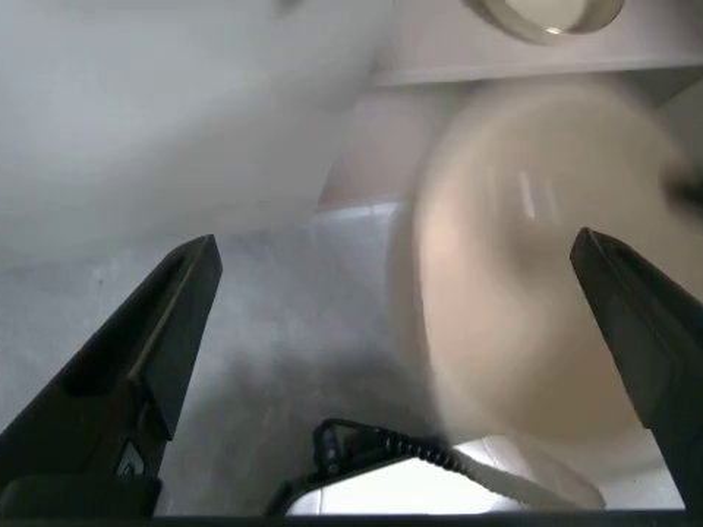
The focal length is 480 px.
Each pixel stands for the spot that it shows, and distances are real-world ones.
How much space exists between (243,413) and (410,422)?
0.249 meters

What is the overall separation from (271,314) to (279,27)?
1.663 feet

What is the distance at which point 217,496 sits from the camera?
0.652 meters

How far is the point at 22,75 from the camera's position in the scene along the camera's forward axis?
251mm

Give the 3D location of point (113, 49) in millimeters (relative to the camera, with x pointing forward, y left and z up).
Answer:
(247, 122, 110)

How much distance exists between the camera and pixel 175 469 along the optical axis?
0.653 meters

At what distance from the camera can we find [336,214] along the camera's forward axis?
76.8cm

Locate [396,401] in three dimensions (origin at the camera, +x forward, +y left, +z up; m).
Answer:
(0.723, -0.070, -0.212)

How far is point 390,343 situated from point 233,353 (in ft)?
0.777

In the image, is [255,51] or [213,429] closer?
[255,51]

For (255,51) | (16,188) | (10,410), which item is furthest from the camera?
(10,410)

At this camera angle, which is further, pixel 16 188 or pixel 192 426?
pixel 192 426

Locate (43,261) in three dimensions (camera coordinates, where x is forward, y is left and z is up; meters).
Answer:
(0.562, 0.359, 0.002)

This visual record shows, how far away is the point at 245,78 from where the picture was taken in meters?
0.298

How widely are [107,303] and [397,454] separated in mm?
461

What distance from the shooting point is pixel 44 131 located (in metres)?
0.305

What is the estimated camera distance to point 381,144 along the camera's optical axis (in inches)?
25.94

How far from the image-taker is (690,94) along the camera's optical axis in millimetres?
481

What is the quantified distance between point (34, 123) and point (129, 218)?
19.6 centimetres

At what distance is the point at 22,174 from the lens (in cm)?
35.3

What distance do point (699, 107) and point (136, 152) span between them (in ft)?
1.762

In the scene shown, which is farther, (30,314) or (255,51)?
(30,314)

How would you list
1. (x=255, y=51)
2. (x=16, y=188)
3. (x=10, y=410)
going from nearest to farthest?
(x=255, y=51), (x=16, y=188), (x=10, y=410)
